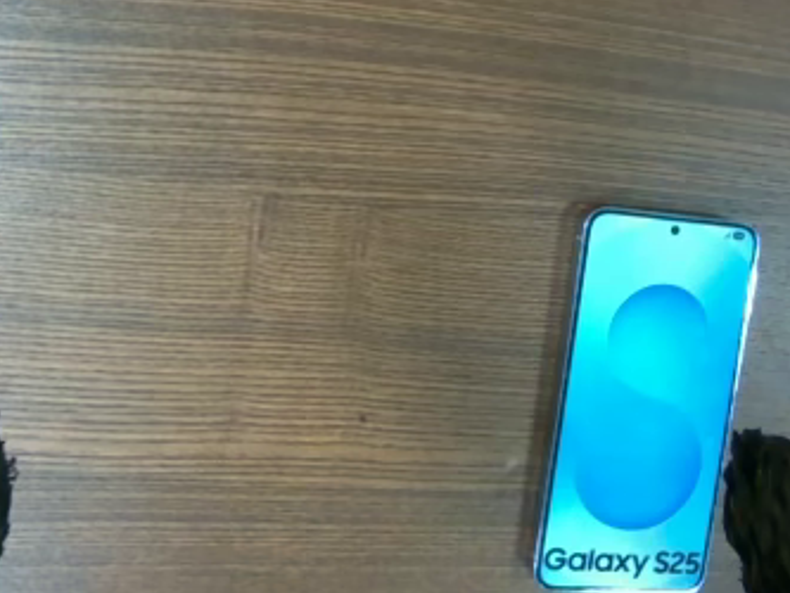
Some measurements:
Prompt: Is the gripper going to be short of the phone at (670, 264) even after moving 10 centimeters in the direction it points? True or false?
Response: true

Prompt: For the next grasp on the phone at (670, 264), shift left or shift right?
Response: right

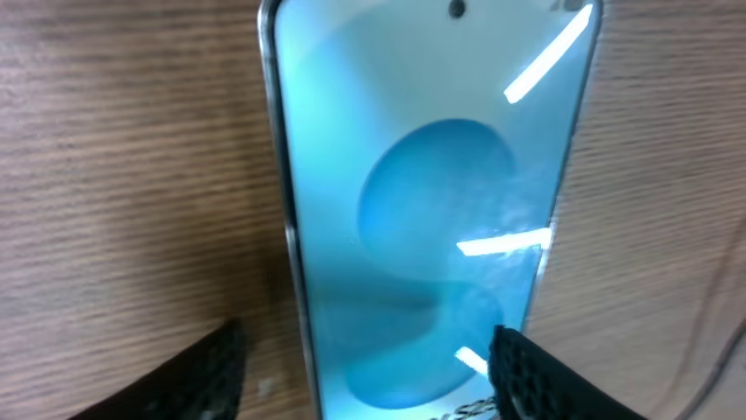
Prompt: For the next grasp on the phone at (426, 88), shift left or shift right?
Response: right

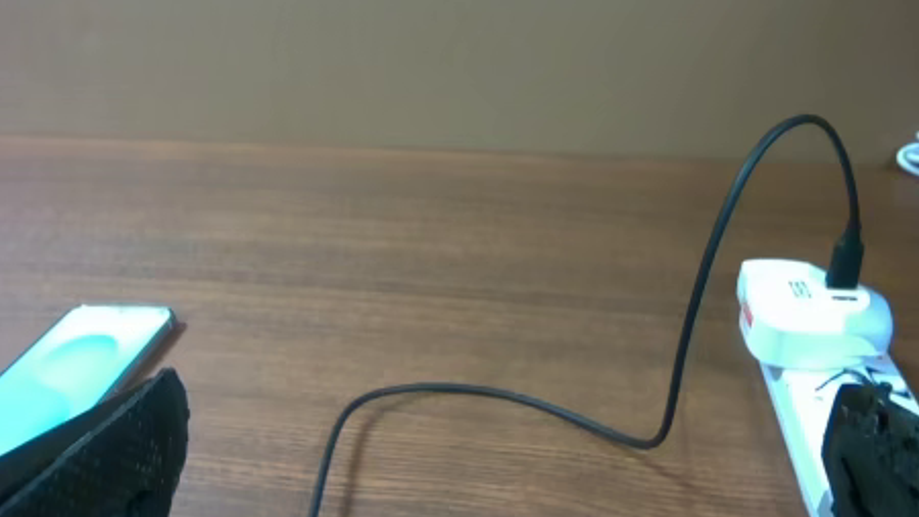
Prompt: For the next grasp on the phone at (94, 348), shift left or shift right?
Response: left

